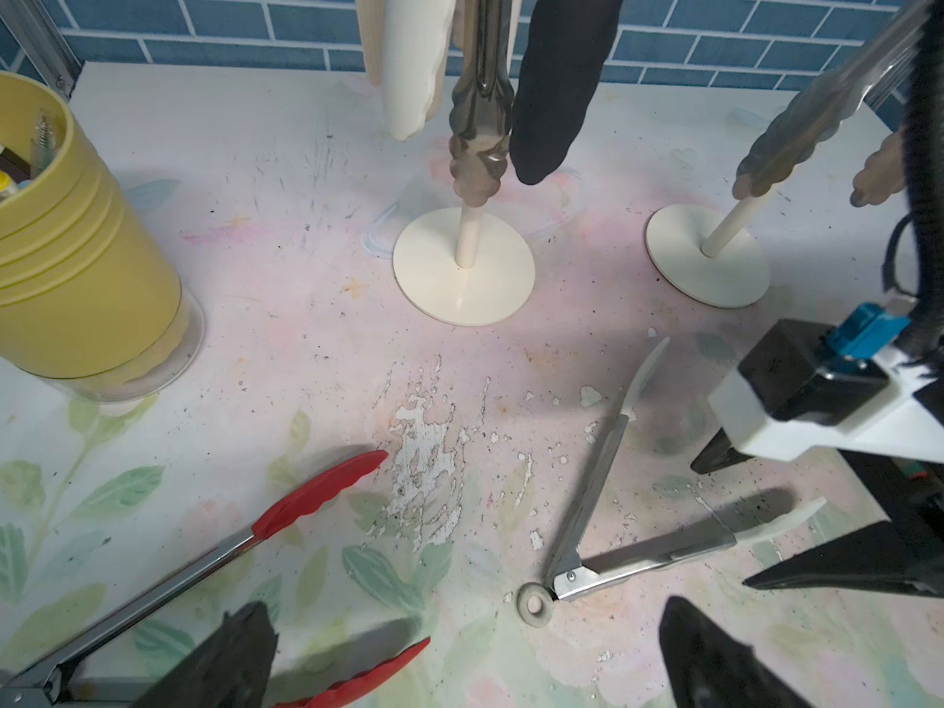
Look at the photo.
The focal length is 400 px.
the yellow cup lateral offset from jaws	Left by 0.208 meters.
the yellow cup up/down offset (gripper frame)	Up by 0.042 meters.
